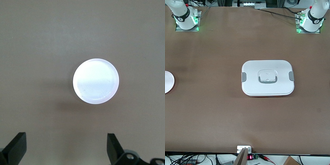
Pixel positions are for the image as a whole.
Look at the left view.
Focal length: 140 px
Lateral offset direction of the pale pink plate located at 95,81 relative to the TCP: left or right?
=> right
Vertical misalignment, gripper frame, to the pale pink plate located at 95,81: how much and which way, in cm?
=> up: 3.2
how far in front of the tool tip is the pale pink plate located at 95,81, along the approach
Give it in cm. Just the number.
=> 40.8
